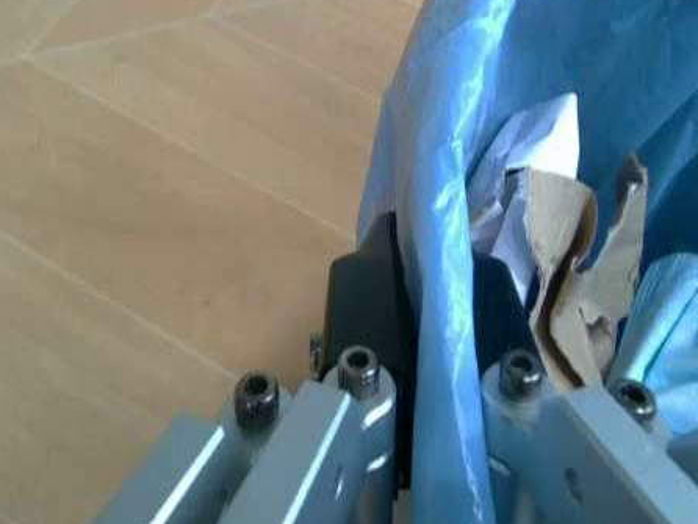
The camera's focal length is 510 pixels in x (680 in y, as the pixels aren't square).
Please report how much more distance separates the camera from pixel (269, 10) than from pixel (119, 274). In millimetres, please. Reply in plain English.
Looks like 151 mm.

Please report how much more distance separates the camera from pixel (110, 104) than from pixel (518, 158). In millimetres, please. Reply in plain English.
Looks like 405 mm.

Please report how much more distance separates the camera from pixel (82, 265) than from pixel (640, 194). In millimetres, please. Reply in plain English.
Looks like 302 mm.

